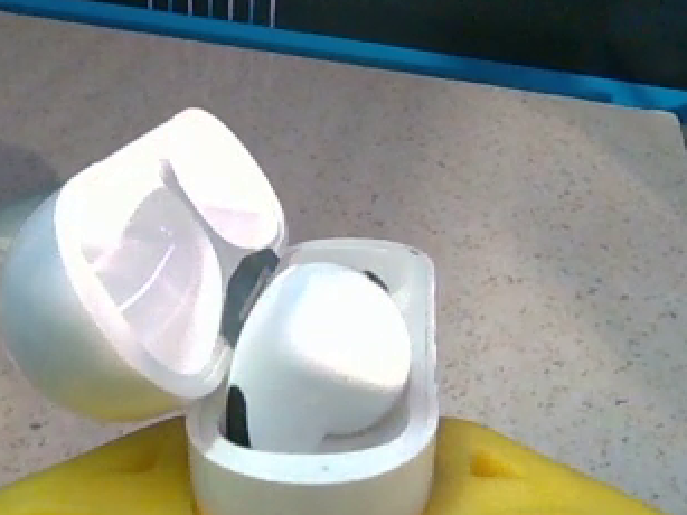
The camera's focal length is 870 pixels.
[request] In a selfie-style mirrored version of this photo, is the lid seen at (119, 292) on the right side?
[reply] yes
[request] After a left-right flip of the image, is the white earbud seen at (325, 343) to the left or right of the lid?
[reply] left
